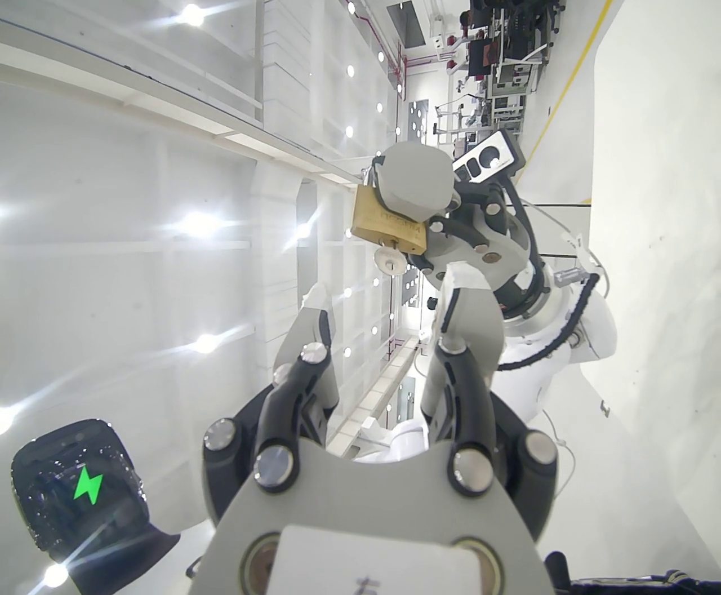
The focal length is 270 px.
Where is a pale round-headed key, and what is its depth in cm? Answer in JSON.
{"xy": [391, 261], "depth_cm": 17.9}
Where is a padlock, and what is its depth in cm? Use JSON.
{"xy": [383, 222], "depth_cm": 16.6}
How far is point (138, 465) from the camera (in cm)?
268.2
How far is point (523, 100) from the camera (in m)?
4.716
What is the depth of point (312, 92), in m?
4.155
